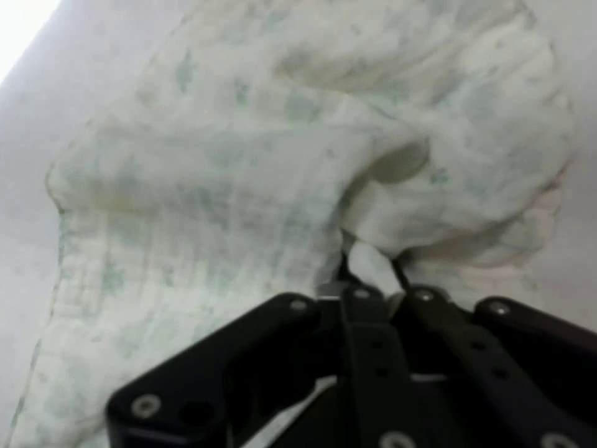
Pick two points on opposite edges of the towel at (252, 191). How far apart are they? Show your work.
Physical span ≈ 19.1 cm
Endpoints: (59, 255), (562, 91)
Span in pixels = √((562 − 59)² + (255 − 91)²) = 529 px
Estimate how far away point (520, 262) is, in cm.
16.7
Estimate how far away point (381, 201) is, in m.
0.149
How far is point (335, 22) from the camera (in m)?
0.148
